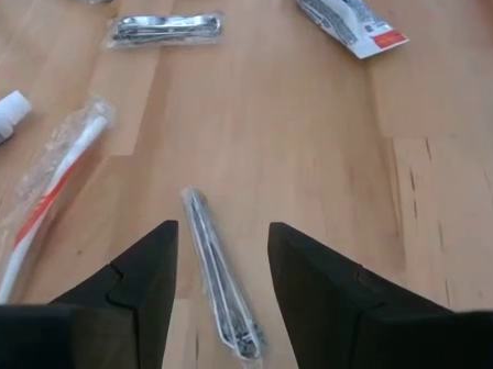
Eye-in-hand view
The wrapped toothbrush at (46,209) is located 12.3 cm from the end effector's fingertips.
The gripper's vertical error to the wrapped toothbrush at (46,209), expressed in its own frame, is 2.9 cm down.
